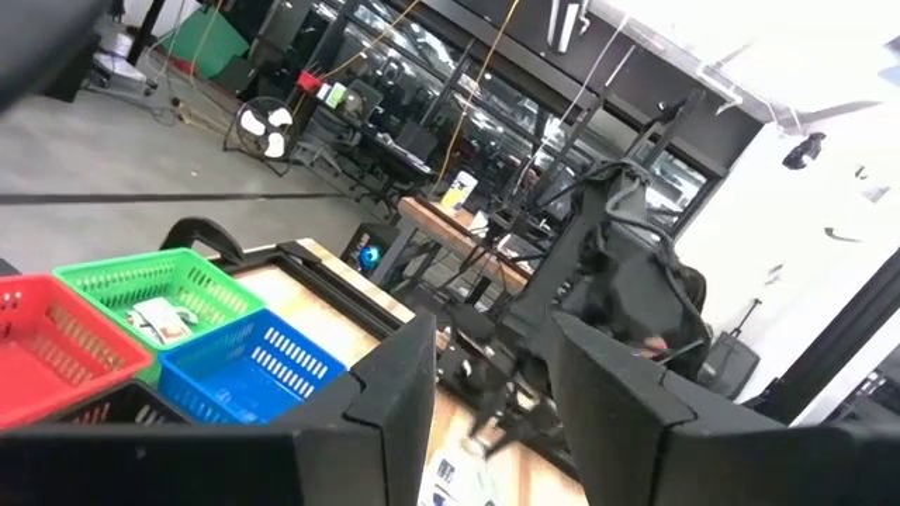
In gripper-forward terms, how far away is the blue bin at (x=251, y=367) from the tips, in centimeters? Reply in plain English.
Looking down the gripper's axis, the fingertips are behind the blue bin at (x=251, y=367) by 31.0 centimeters.

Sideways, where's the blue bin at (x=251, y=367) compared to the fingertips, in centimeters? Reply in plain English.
The lateral move that lines the hand up with the blue bin at (x=251, y=367) is 22.3 centimeters left.

